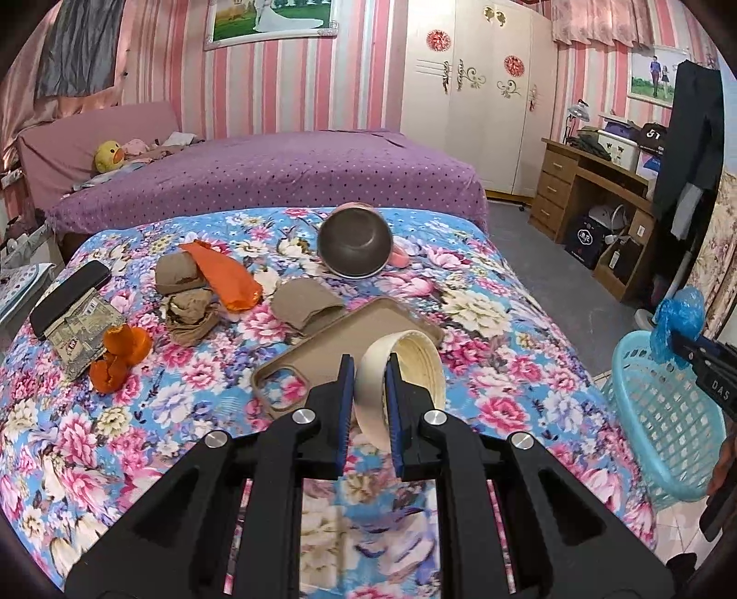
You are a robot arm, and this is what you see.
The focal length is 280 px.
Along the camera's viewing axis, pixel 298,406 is 18cm out.
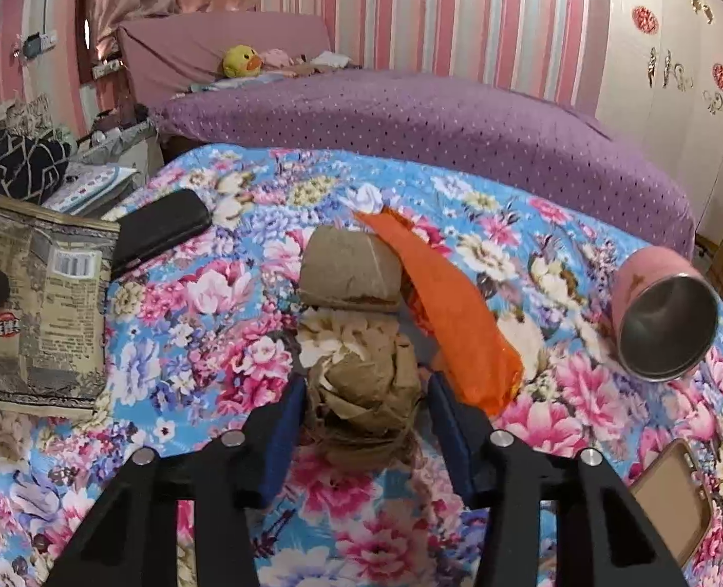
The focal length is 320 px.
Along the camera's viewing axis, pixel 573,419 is 13cm out.
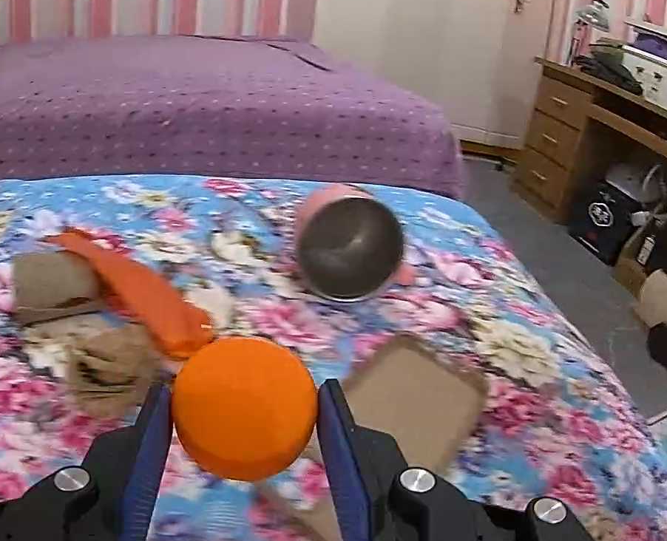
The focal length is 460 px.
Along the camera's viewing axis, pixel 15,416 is 19cm out.
